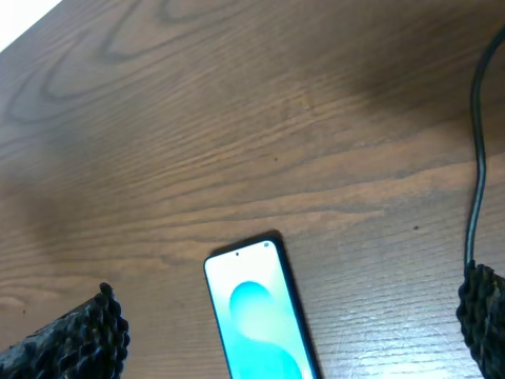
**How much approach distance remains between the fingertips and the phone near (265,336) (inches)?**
~4.7 in

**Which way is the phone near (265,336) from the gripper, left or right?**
left

